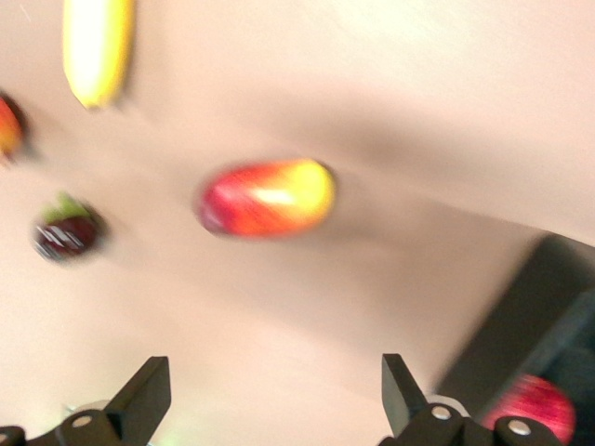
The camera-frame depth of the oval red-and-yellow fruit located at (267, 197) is 286mm.
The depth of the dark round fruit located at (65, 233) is 361mm.
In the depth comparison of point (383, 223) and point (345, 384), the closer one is point (383, 223).
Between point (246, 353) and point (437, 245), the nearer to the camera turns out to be point (437, 245).
